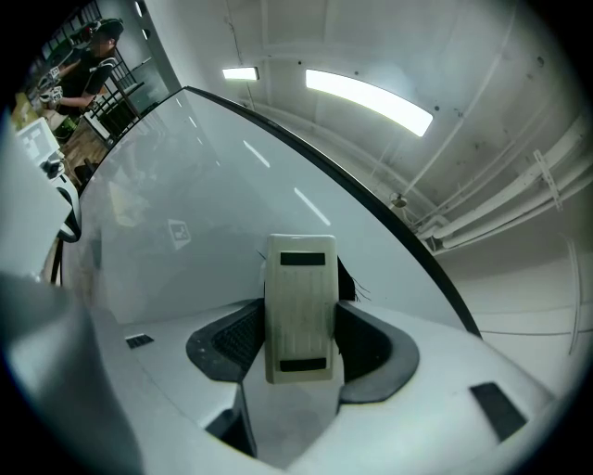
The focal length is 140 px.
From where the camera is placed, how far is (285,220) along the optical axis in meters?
0.152

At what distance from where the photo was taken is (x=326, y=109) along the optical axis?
1.924 metres

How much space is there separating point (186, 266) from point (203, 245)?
33 mm

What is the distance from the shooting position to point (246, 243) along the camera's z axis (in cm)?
14.4

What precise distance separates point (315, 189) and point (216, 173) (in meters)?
0.138

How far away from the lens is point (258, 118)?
0.206m

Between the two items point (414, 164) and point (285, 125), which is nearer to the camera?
point (414, 164)

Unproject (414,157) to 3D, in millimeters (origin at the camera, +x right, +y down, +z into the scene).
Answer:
(1577, -1017, 1437)

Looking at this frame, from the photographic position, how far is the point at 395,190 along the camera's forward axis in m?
1.938

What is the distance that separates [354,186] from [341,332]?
15.6 centimetres

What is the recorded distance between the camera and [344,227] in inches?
5.90

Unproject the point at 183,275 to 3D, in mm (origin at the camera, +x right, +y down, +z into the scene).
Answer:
(-131, 49, 132)

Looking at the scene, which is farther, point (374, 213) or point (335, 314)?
point (374, 213)

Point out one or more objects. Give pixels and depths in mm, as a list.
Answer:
- cream rectangular plastic eraser (298, 311): 87 mm

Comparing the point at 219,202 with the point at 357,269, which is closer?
the point at 357,269

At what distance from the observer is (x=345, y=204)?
158mm

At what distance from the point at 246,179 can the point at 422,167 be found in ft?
7.596

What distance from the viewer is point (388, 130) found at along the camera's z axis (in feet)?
4.846
